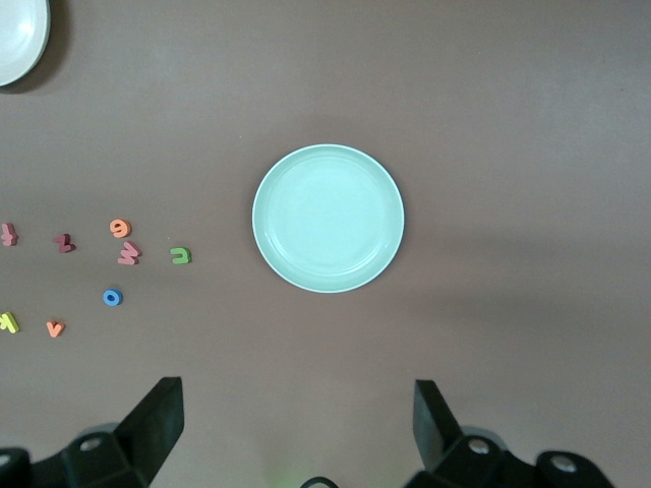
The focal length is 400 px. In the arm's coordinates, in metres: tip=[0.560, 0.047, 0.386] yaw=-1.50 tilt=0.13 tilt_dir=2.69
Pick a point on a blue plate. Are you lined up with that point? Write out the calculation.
Blue plate: at (329, 212)
Going straight down, the gripper lands at: (335, 224)
Offset right in the picture ≈ -0.009 m
Offset up in the picture ≈ 0.017 m
Picture right, in the arm's axes = (cos(yaw), sin(yaw)) = (cos(-1.50), sin(-1.50)) = (0.071, -0.997)
Picture up, in the arm's axes = (-sin(yaw), cos(yaw)) = (0.997, 0.071)
Move = offset right × picture right + offset up × picture up = -0.009 × (0.071, -0.997) + 0.017 × (0.997, 0.071) = (0.016, 0.010) m
Target = tip + move = (0.560, 0.047) + (0.016, 0.010) = (0.576, 0.057) m
Length of the move = √(0.016² + 0.010²) = 0.019 m
Lined up (within 0.02 m)? 0.019 < 0.02, so yes
